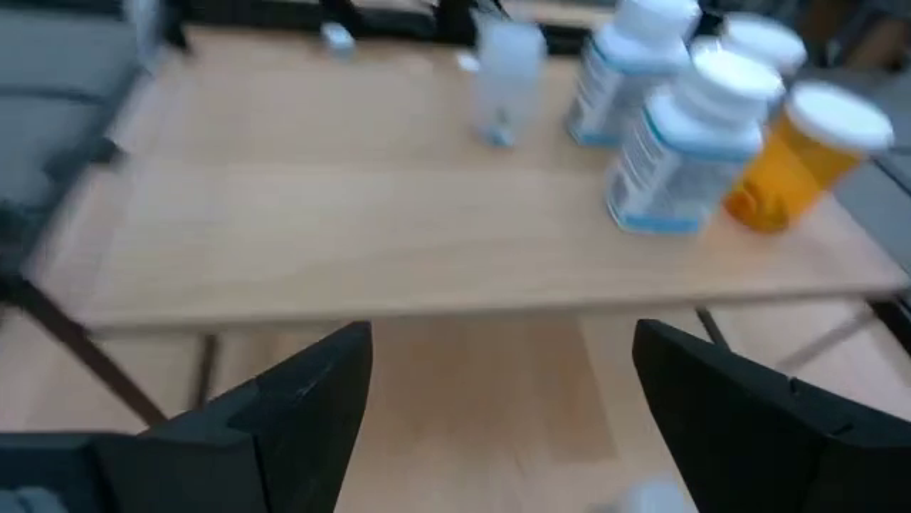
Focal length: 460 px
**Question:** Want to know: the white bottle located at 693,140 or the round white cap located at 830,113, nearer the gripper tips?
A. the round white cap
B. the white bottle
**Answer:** B. the white bottle

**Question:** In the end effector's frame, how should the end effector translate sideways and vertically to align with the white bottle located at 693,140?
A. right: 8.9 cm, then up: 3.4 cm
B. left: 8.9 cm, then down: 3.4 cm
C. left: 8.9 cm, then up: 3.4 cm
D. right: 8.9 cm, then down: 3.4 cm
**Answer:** A. right: 8.9 cm, then up: 3.4 cm

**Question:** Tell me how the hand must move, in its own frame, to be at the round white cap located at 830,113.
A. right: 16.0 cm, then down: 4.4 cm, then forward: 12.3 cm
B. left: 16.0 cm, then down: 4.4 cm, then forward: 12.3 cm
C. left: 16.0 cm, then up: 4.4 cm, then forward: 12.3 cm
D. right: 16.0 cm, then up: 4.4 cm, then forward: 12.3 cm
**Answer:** D. right: 16.0 cm, then up: 4.4 cm, then forward: 12.3 cm

